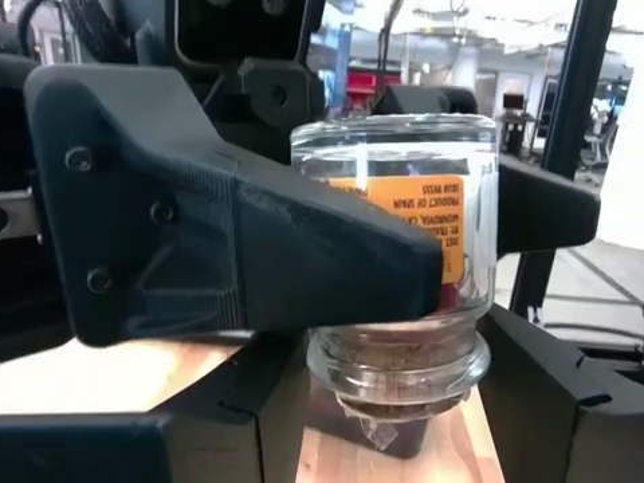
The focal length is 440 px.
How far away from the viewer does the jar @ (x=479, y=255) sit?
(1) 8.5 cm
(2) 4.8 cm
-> (1)
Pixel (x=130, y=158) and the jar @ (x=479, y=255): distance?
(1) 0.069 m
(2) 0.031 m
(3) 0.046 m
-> (1)
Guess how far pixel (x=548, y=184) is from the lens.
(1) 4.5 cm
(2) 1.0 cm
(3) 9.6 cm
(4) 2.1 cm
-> (3)
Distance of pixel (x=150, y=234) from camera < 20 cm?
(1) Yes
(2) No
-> (1)
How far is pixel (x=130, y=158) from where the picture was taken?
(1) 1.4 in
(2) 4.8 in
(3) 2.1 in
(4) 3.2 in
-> (4)
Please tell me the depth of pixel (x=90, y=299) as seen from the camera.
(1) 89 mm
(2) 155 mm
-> (1)
